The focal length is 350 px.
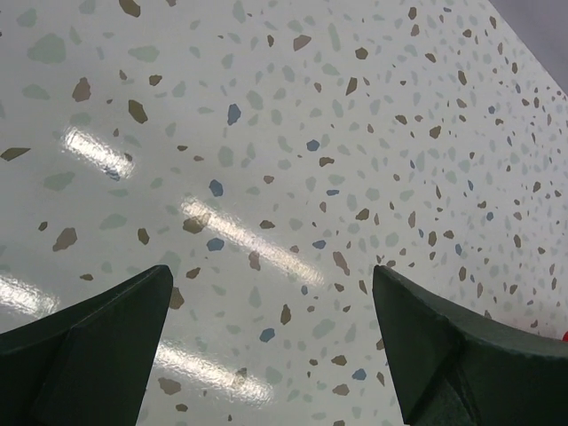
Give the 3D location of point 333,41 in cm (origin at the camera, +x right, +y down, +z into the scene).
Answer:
(4.9, -19.5, 38.4)

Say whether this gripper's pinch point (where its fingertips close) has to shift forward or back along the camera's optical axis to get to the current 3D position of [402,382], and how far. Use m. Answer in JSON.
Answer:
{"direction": "back", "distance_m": 0.037}

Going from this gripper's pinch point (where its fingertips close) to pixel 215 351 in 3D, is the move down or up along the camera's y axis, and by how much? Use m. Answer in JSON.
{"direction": "down", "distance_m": 0.097}

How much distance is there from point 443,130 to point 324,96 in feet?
0.601

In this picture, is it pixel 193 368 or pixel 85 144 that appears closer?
pixel 85 144

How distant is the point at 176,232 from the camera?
0.298 m

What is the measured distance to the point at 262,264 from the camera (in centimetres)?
33.1

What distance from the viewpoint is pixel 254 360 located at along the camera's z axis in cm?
32.1

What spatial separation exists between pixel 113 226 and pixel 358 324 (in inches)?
10.34

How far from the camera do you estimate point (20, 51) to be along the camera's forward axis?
0.258 meters

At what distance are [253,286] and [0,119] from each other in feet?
0.775

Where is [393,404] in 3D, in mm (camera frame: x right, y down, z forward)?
(118, 214, 389)

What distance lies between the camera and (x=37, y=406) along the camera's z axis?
0.225 feet

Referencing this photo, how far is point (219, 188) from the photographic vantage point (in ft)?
1.043

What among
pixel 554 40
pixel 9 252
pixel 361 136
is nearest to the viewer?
pixel 9 252

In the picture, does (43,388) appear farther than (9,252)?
No

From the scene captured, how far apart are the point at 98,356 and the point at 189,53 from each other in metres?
0.293

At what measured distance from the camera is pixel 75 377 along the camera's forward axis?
3.18 inches

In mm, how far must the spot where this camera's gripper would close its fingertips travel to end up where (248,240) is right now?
181

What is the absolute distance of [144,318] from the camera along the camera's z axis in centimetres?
11.8

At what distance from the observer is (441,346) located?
0.083 m

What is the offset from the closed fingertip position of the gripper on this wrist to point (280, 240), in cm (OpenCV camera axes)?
(-0.1, 0.0, 19.2)

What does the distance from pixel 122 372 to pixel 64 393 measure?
27 millimetres

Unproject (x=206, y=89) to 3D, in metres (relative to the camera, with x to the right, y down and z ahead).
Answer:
(-0.077, -0.117, 0.318)

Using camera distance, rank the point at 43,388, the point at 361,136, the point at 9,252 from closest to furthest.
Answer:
the point at 43,388
the point at 9,252
the point at 361,136

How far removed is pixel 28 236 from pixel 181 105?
159 mm

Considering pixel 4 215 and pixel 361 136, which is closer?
pixel 4 215
